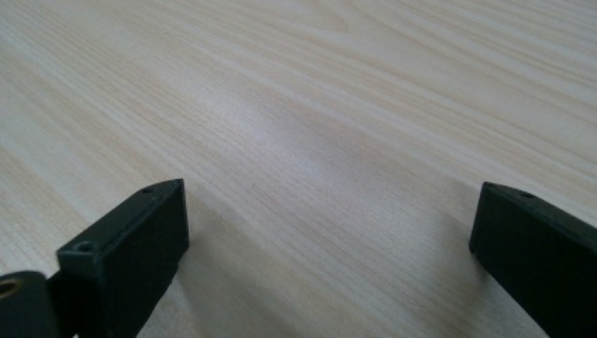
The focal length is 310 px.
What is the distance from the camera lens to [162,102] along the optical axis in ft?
0.42

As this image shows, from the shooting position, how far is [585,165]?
11.4 cm

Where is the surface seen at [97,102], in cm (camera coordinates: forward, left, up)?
(12.7, 8.4, 2.8)

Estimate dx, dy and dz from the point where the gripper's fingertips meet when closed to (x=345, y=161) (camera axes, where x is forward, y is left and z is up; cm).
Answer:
(0.3, -0.9, 0.9)

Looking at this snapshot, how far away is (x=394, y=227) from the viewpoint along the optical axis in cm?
10.3

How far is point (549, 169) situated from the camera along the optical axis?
11.3 cm

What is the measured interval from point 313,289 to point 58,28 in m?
0.17

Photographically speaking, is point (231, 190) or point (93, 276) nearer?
point (93, 276)

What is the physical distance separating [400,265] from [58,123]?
0.462 feet

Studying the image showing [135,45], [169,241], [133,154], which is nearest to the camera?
[169,241]

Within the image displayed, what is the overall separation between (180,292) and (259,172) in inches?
1.84

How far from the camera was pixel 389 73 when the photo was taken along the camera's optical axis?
0.14 metres

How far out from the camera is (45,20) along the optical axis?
5.94 inches

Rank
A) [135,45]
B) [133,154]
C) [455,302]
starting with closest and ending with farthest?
[455,302] → [133,154] → [135,45]

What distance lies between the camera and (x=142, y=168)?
0.11m

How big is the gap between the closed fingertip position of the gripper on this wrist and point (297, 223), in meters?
0.02

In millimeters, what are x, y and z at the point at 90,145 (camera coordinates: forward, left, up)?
(118, 80, 9)

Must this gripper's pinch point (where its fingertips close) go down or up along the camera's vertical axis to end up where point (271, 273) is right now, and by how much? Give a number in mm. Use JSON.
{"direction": "down", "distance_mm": 27}

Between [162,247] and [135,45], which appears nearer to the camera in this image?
[162,247]

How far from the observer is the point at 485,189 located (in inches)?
3.10

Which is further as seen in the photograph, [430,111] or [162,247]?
[430,111]

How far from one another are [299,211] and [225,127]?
4.5cm

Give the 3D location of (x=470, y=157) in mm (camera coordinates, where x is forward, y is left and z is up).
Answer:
(116, -66, 4)

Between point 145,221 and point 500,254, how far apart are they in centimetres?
8.2

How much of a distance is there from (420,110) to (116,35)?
0.474 feet

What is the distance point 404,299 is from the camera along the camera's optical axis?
93 millimetres

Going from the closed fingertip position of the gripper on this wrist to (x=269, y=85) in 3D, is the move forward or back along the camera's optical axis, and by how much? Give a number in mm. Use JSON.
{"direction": "forward", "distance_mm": 19}
